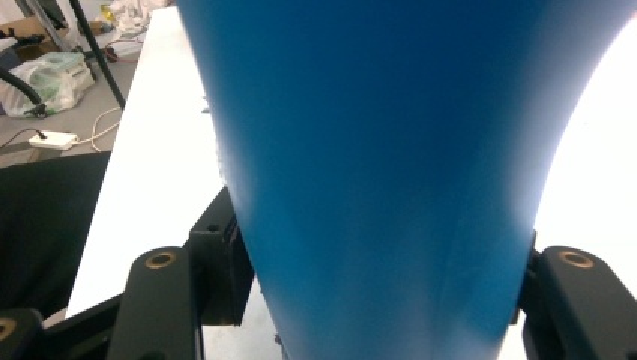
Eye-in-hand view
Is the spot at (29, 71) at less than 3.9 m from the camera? yep
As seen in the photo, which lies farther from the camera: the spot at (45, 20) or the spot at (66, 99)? spot at (45, 20)
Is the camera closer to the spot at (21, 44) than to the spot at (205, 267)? nope
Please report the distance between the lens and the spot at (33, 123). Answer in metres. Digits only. 1.65
